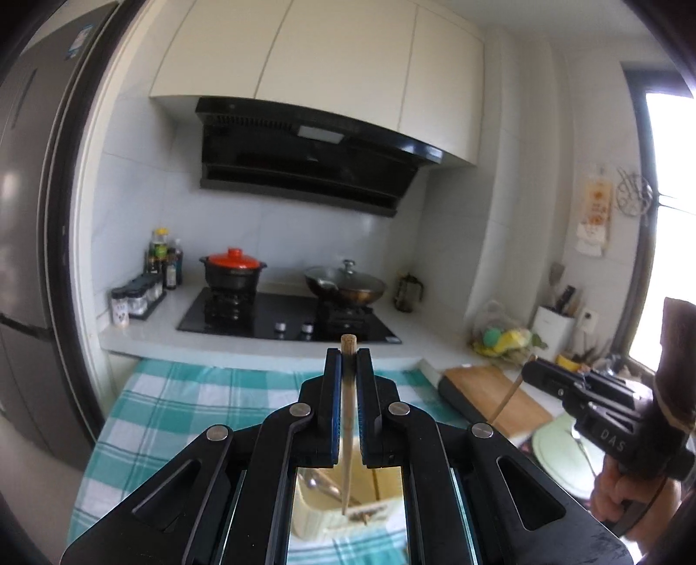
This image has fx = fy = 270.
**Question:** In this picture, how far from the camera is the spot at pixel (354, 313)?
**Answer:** 39.8 in

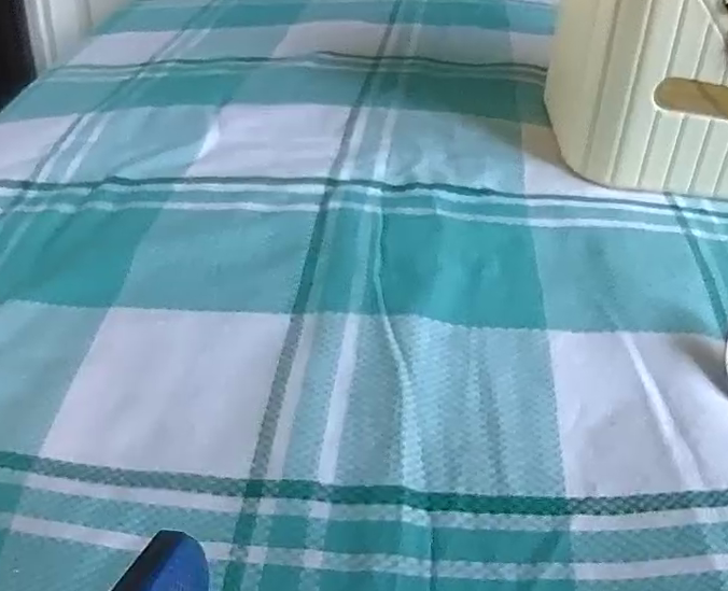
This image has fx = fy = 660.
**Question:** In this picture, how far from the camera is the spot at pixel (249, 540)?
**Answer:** 7.2 in

